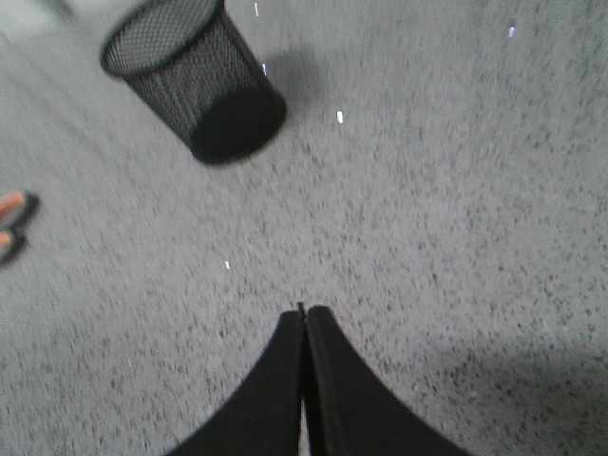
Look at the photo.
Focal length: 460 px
**What left-right shift would put the TCP in line with the scissor handles at (10, 202) in inches? A rough figure will do.**
left by 10

**What distance along the pointing axis separates the jaws from the scissor handles at (10, 202) in inches? A rough figure will do. Just the number.**
12

